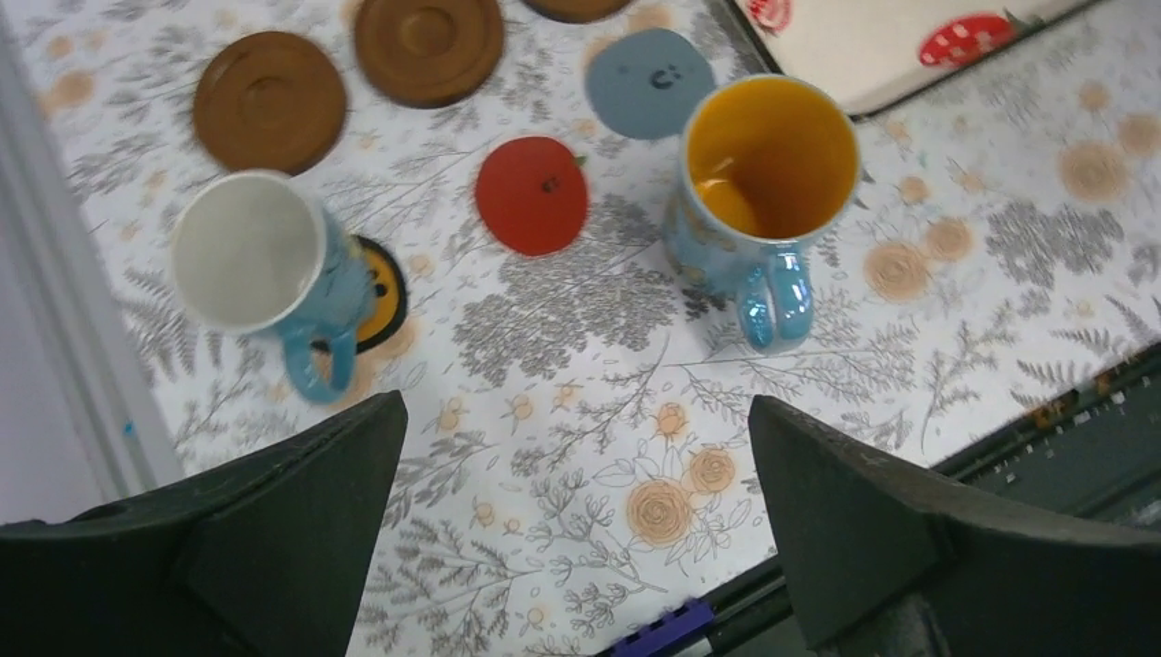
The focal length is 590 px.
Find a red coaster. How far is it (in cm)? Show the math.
Pixel: (531, 195)
Opposite edges: (476, 207), (586, 185)
Apparent size = √((586 − 476)² + (207 − 185)²) = 112 px
True size ≈ 7.5 cm
Depth = focal length × true size ÷ apparent size = 590 × 7.5 ÷ 112 = 39.5 cm
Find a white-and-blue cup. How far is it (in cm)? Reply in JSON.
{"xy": [259, 260], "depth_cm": 32.4}
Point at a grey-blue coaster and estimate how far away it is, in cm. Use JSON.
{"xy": [651, 82], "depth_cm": 40.4}
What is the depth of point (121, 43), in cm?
43.0
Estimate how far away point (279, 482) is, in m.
0.089
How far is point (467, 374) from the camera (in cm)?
37.9
